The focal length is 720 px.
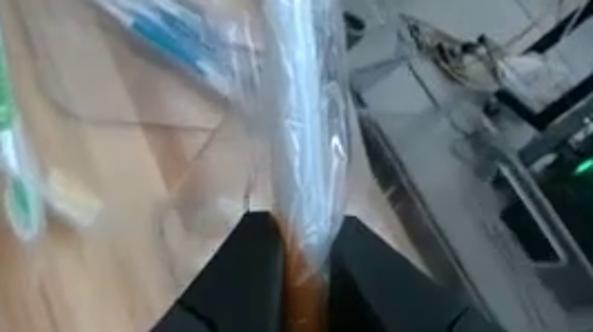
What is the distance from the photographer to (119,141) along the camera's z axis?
41.2cm

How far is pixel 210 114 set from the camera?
0.490m

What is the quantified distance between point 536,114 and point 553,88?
0.258m

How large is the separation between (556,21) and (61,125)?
3657 mm

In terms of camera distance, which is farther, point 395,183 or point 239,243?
point 395,183

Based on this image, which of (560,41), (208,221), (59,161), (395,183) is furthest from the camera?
(560,41)

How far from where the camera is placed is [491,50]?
3632 mm

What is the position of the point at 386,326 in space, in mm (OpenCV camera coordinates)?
(9, 16, 73)

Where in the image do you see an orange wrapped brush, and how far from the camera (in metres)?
(277, 10), 0.097 metres

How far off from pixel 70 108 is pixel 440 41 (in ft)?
11.110

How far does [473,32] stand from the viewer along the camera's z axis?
154.03 inches

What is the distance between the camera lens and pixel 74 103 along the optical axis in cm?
40.5

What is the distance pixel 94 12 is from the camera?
465 mm

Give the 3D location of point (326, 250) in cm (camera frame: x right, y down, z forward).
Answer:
(0.4, 1.1, 9.5)

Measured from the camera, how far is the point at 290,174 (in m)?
0.094

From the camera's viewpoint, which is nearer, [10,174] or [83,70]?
[10,174]

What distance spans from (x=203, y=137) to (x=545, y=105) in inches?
127.62

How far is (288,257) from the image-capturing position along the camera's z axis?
0.094 m
